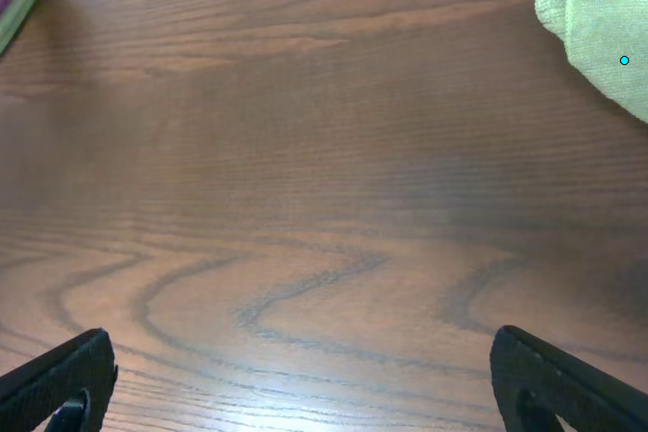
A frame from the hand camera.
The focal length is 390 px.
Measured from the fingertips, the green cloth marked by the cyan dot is 26 cm away.
